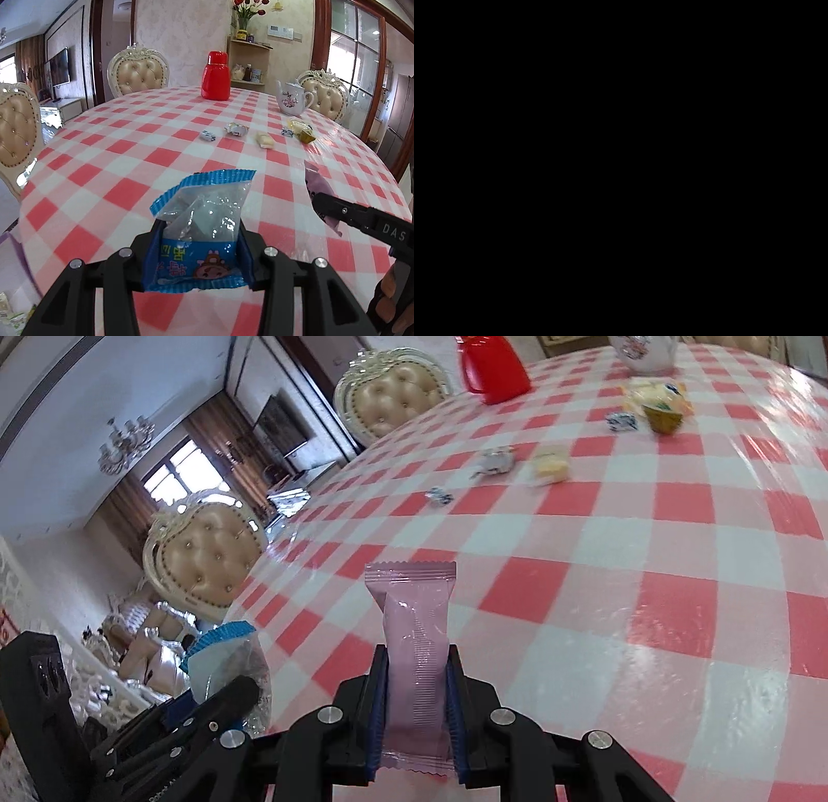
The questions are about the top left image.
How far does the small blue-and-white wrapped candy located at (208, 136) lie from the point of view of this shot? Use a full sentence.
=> The estimated depth of the small blue-and-white wrapped candy located at (208, 136) from the camera is 0.399 meters.
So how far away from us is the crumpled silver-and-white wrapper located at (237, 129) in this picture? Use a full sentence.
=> The crumpled silver-and-white wrapper located at (237, 129) lies at roughly 0.422 meters from the camera.
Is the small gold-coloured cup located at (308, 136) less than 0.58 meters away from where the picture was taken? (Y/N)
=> Y
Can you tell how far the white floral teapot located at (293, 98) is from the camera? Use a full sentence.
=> The white floral teapot located at (293, 98) sits 0.644 meters from the camera.
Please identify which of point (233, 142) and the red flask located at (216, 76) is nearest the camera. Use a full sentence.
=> Of the red flask located at (216, 76) and point (233, 142), the one nearer the lens is point (233, 142).
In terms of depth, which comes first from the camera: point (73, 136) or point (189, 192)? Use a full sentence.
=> Of point (73, 136) and point (189, 192), the lower depth value goes to point (189, 192).
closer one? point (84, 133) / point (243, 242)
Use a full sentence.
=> Weighing point (84, 133) against point (243, 242) for camera distance, the nearer is point (243, 242).
